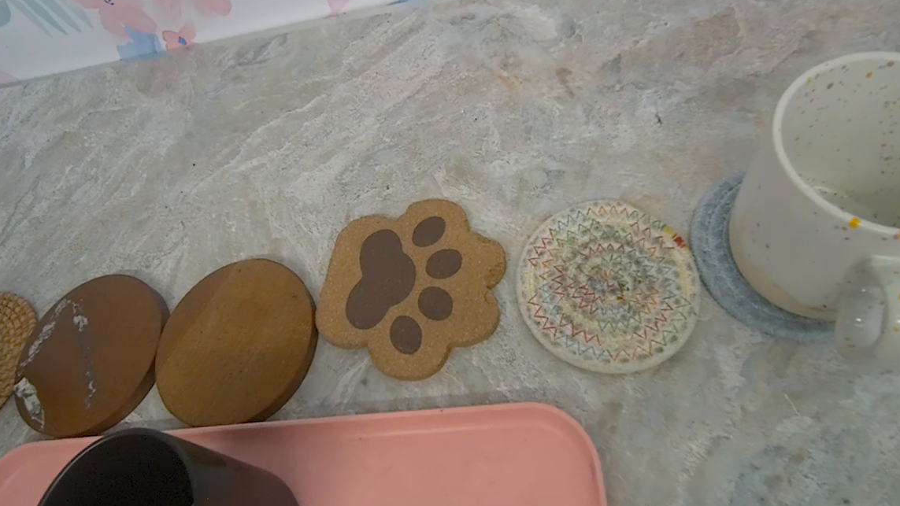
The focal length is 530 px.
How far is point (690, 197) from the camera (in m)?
0.335
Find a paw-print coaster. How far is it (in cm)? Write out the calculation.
Position in the image: (405, 296)
Edge pixels: (389, 375), (440, 200)
Size in the image = sqrt((440 - 389)^2 + (375 - 200)^2) = 182 px
Physical size ≈ 11.6 cm
Depth = focal length * physical size / size in the image = 530 * 11.6 / 182 = 33.8 cm
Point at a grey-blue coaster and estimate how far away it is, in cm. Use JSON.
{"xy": [726, 282], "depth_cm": 30.0}
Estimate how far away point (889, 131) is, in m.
0.256
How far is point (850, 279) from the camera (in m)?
0.225
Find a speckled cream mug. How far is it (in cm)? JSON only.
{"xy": [894, 158], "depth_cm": 26.3}
